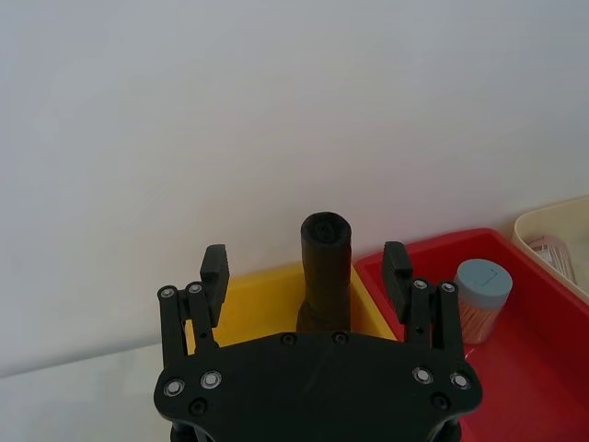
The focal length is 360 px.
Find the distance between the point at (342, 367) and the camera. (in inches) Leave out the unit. 4.1
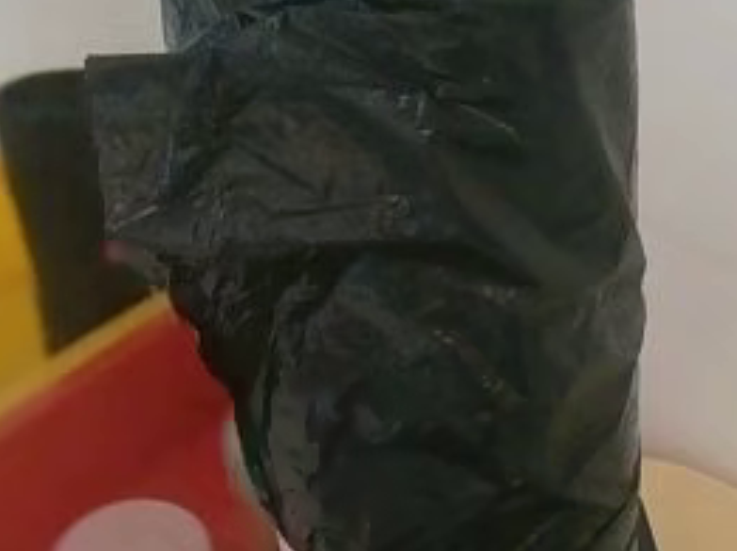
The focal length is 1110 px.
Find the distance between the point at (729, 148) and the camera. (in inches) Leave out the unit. 13.5
